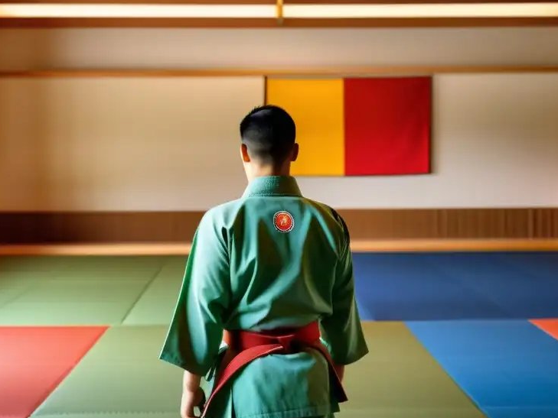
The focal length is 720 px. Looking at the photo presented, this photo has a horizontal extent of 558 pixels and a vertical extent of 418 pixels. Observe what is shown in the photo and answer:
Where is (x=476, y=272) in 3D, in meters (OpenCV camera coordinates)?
(1.70, 0.55, 6.18)

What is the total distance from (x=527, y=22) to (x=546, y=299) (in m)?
3.86

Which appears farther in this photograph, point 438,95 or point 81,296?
point 438,95

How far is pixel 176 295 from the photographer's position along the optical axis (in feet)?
17.1

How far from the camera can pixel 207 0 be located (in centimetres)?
706

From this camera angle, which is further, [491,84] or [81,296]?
[491,84]

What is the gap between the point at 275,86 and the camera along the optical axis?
7782mm

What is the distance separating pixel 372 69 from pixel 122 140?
283 cm

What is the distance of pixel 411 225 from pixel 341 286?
256 inches

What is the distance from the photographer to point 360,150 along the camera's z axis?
785cm

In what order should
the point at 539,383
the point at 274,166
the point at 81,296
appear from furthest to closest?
the point at 81,296 → the point at 539,383 → the point at 274,166

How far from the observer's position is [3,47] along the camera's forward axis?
769 cm

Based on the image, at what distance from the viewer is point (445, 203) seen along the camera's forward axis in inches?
314

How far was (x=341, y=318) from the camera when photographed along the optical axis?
1.65 m

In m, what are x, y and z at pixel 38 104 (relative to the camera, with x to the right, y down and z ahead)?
(-2.60, -1.13, 7.75)

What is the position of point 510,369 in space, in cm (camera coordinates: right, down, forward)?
(113, 79, 352)

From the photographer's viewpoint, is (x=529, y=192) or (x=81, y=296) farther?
(x=529, y=192)

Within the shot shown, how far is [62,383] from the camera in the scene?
10.8ft

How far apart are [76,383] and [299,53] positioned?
5267mm

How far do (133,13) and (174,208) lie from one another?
2115 millimetres

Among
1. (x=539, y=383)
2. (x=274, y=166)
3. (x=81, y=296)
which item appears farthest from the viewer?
(x=81, y=296)

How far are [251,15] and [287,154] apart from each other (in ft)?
20.7

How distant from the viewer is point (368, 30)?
7817 mm
